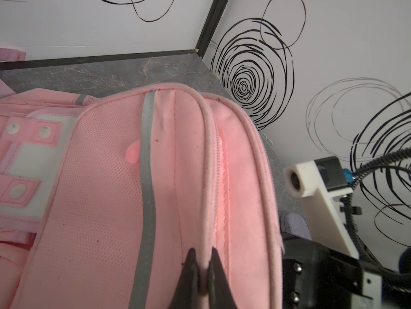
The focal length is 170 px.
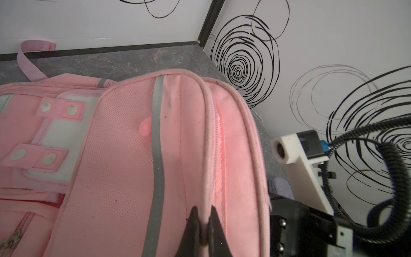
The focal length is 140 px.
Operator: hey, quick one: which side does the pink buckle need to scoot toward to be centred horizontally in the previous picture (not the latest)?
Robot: right
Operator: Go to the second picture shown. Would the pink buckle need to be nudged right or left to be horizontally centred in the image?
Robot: right
